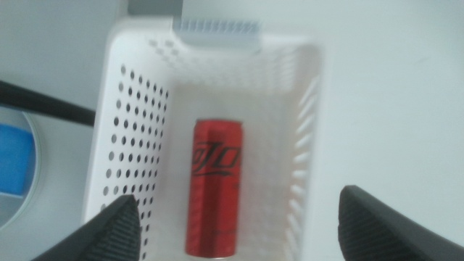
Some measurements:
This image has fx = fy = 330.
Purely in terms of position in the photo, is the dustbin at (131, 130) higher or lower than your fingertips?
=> Higher.
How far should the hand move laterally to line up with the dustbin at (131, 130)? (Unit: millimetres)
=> Left: 95 mm.
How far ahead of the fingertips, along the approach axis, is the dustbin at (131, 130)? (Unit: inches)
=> About 7 in.
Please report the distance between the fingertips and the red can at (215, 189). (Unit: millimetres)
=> About 199 mm.
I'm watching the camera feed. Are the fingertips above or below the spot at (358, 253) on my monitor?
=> Above.
